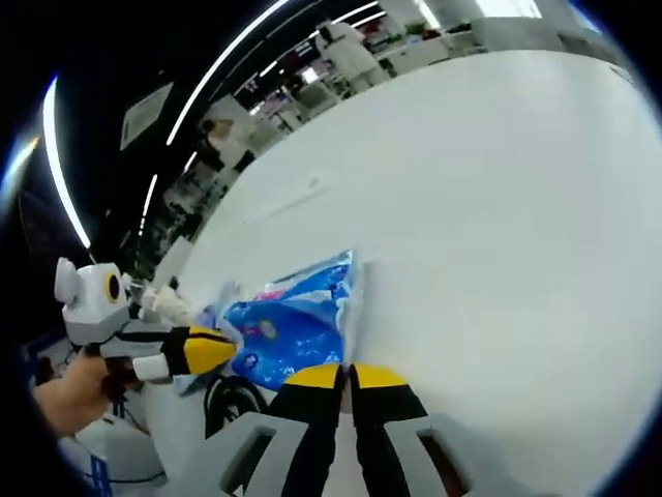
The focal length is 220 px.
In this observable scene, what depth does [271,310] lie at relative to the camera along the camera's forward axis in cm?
14.4

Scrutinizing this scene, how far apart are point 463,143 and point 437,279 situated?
0.161m

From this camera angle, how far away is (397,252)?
6.39 inches

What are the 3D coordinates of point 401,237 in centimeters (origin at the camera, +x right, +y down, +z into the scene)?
(4.7, -1.7, 16.7)

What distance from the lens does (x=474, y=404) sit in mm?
77

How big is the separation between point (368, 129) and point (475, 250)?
1.019 feet

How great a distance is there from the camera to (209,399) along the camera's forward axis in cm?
16.9

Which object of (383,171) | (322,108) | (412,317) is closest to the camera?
(412,317)

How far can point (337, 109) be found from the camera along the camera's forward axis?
61.9 centimetres

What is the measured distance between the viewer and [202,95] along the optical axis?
3.055m

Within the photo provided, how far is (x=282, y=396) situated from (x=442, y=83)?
0.543 meters

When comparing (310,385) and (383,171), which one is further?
(383,171)

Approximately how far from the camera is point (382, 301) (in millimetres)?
147

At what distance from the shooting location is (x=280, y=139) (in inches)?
92.37

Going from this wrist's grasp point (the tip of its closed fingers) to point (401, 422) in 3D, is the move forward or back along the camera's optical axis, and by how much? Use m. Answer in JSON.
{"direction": "back", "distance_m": 0.072}

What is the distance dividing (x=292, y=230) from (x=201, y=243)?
1.911ft

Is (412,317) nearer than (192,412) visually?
Yes

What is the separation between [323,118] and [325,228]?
607 mm

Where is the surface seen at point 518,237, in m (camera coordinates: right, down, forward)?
(0.115, -0.014, 0.108)

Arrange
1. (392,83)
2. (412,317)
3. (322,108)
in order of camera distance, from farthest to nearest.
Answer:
(322,108) > (392,83) > (412,317)

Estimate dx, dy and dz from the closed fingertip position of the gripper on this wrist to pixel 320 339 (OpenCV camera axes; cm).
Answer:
(-2.5, -0.4, 0.5)

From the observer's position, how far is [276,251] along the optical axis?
274mm

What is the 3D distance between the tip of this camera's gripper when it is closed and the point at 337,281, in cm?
4.5

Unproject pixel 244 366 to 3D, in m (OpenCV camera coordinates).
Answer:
(-0.085, 0.093, 0.161)

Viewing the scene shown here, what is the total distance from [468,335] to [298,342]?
0.108 meters

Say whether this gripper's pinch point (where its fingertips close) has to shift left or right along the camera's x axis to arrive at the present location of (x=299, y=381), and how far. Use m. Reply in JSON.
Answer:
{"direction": "left", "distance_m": 0.030}
